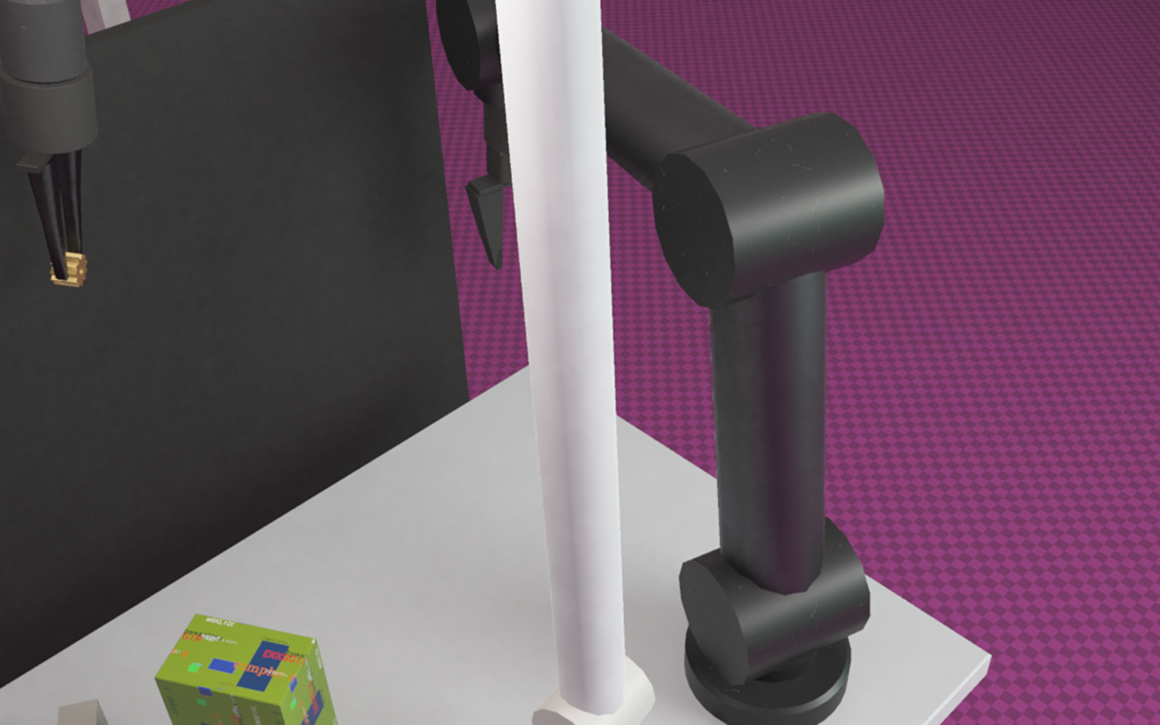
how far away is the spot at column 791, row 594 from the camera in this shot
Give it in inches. Roughly 38 inches.
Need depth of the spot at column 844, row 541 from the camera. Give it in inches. Estimated at 39 inches.
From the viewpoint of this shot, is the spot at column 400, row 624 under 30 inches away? no
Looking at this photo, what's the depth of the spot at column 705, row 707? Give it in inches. 40 inches, roughly.
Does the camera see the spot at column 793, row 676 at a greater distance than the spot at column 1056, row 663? no
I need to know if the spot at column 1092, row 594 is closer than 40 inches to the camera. no
